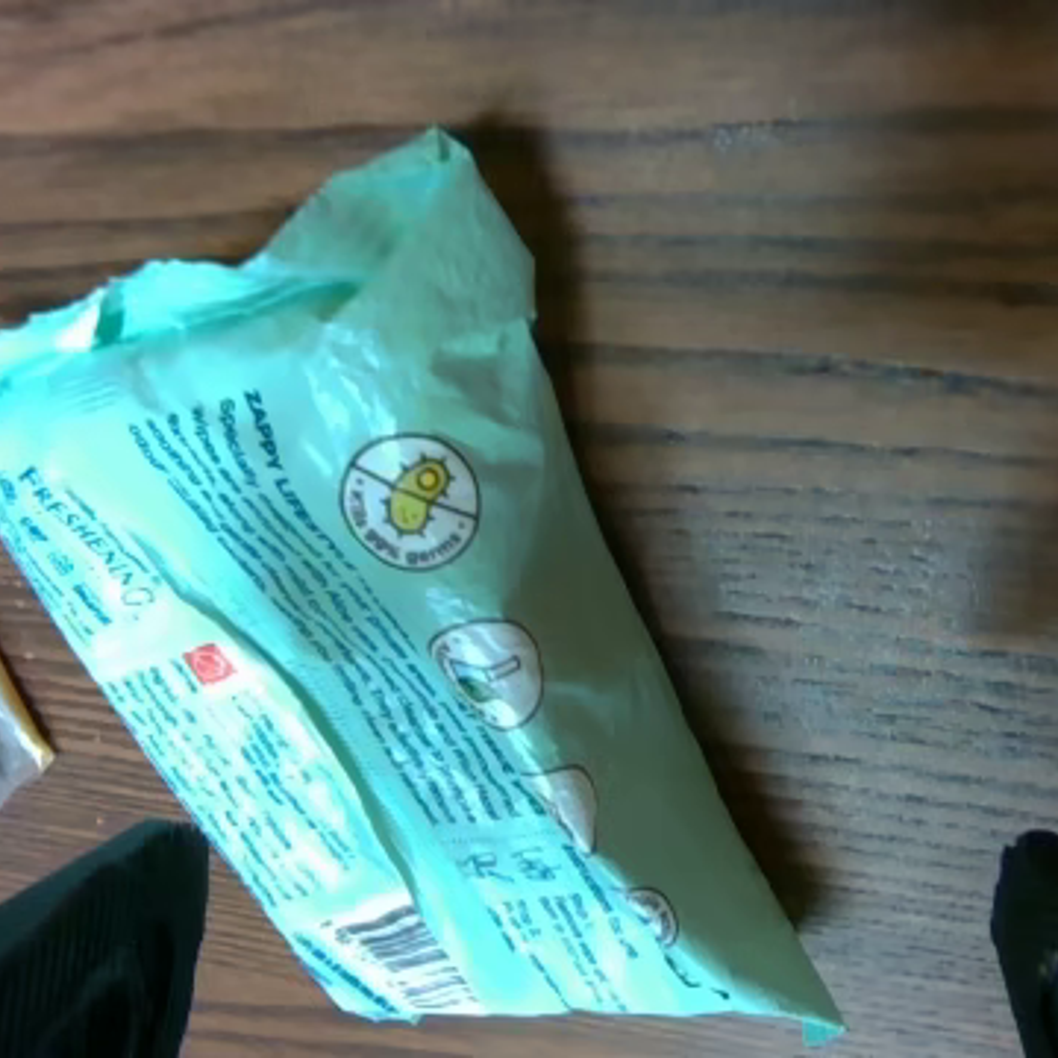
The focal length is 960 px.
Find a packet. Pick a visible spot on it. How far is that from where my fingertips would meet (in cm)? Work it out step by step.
Where the fingertips would meet: at (603, 875), depth ≈ 9.5 cm
Packet: at (251, 442), depth ≈ 8.9 cm
Forward = object depth − fingertip depth = 8.9 − 9.5 = -0.6 cm
Right of the fingertips ≈ -3.3 cm
Down from the fingertips ≈ -4.3 cm
Distance = √(forward² + right² + down²) = √((-0.6)² + (-3.3)² + (-4.3)²) = 5.5 cm
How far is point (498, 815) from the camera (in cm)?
10.6
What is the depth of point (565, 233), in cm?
10.1
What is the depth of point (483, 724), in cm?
9.9
